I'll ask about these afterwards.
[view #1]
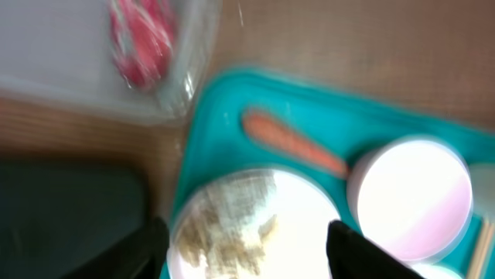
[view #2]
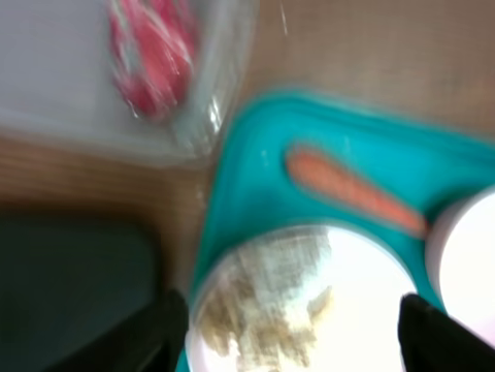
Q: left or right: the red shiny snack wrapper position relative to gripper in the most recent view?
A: Left.
